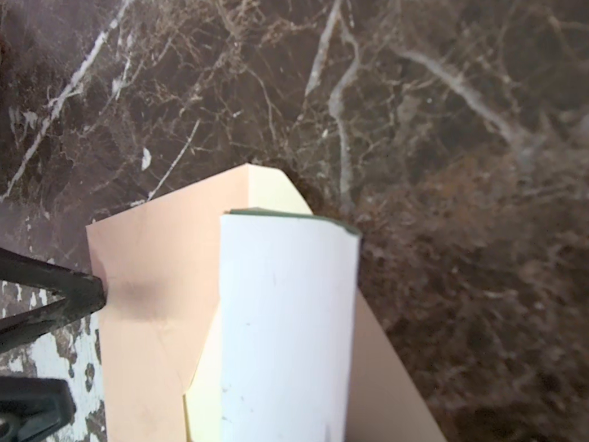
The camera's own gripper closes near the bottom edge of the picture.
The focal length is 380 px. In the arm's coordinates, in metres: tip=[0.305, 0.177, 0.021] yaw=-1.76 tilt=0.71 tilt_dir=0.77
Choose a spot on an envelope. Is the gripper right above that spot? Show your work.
Envelope: at (155, 248)
Spot straight below the gripper: (340, 420)
Offset right in the picture ≈ -0.092 m
Offset up in the picture ≈ 0.034 m
Picture right, in the arm's axes = (cos(yaw), sin(yaw)) = (cos(-1.76), sin(-1.76)) = (-0.188, -0.982)
Picture up, in the arm's axes = (-sin(yaw), cos(yaw)) = (0.982, -0.188)
Move = offset right × picture right + offset up × picture up = -0.092 × (-0.188, -0.982) + 0.034 × (0.982, -0.188) = (0.051, 0.084) m
New position = tip + move = (0.305, 0.177) + (0.051, 0.084) = (0.356, 0.261) m
Distance to move = √(0.051² + 0.084²) = 0.098 m
Lined up (within 0.02 m)? 0.098 ≥ 0.02, so no
